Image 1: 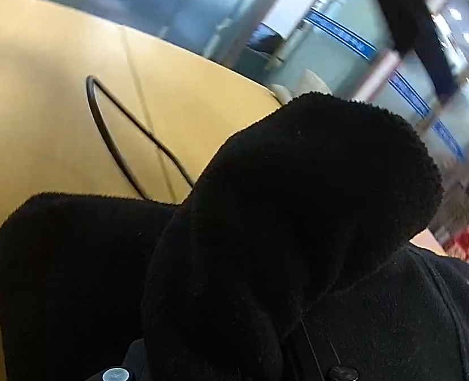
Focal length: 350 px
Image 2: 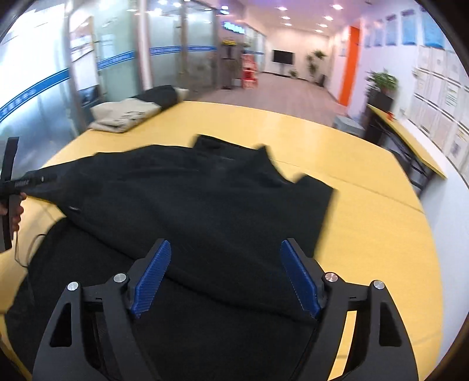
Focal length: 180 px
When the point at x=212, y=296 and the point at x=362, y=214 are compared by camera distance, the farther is the point at x=362, y=214.
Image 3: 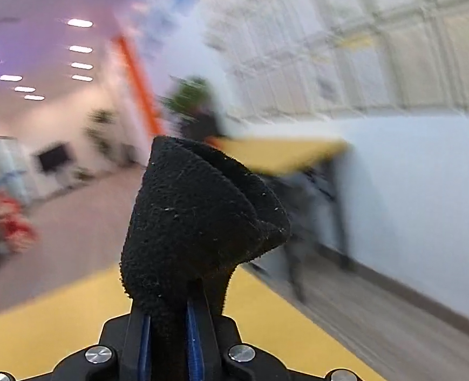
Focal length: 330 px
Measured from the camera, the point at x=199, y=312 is 3.7 in away.
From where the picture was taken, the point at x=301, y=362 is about 16.2 in away.
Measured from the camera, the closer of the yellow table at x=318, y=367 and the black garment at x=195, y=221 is the black garment.
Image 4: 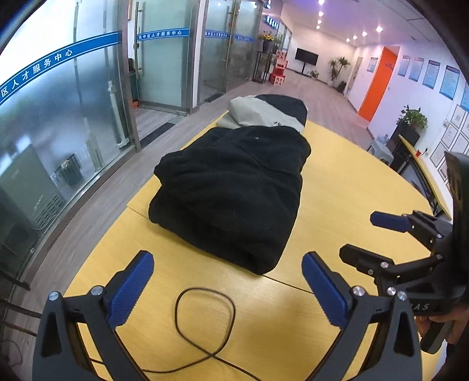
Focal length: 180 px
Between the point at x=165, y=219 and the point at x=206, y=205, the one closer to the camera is the point at x=206, y=205.
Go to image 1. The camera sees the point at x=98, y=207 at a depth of 5.1 in.
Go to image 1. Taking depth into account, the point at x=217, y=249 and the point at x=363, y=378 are 2.1 in apart.
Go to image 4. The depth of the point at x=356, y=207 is 18.7 in.
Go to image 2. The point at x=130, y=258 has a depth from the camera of 8.1 in.
